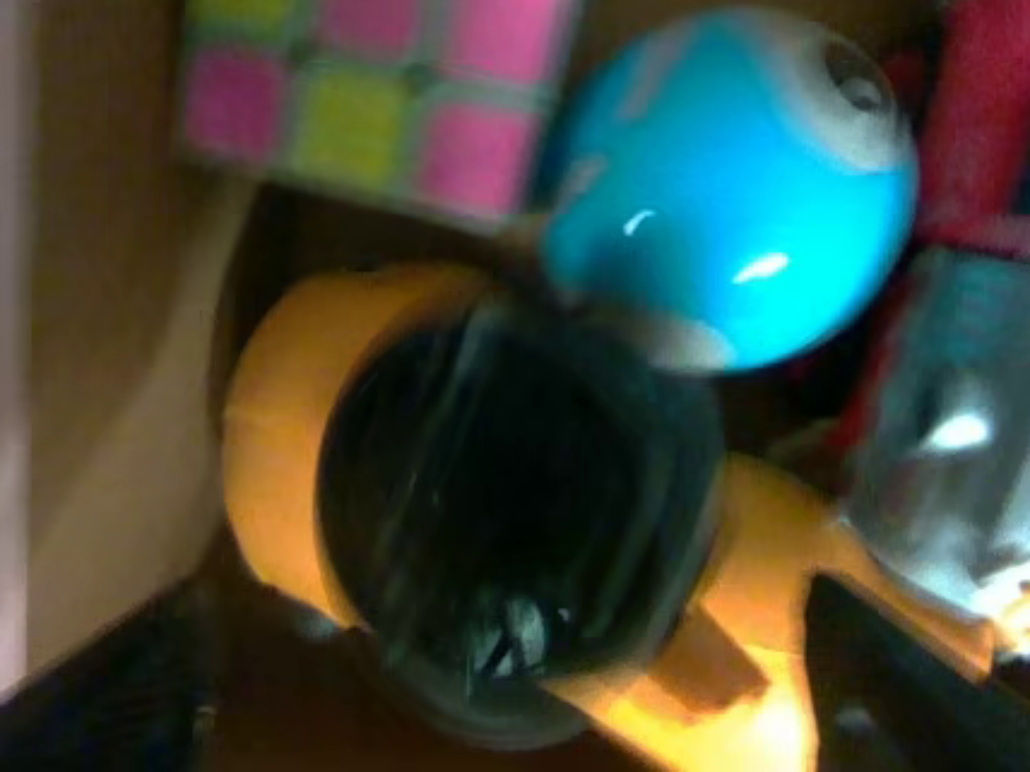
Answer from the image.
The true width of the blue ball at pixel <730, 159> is 5.4 centimetres.
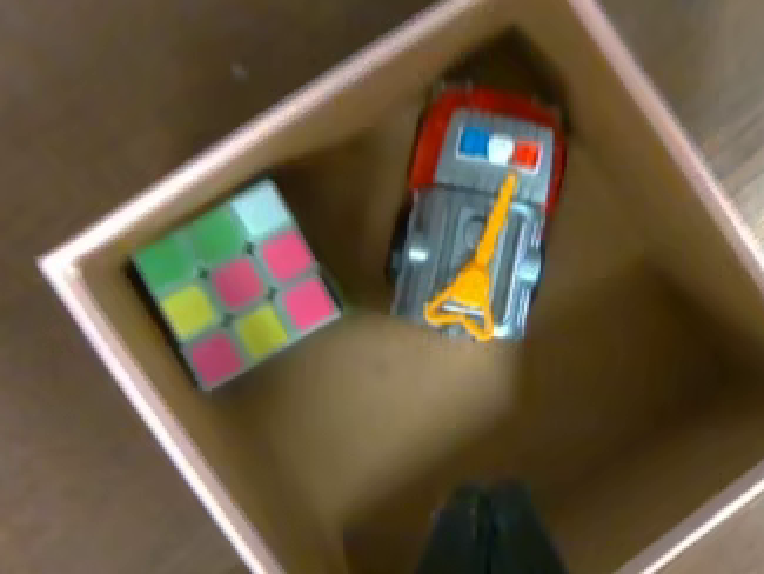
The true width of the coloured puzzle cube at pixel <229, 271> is 5.5 centimetres.
